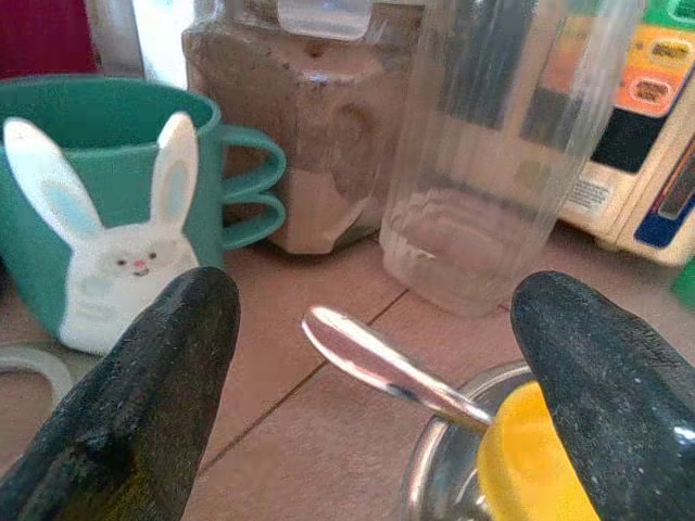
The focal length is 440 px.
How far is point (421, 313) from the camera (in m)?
0.23
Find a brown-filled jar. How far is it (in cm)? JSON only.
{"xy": [303, 121], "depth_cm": 19.2}
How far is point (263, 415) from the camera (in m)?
0.17
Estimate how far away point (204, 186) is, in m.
0.15
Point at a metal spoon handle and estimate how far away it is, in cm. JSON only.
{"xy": [379, 363], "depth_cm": 14.4}
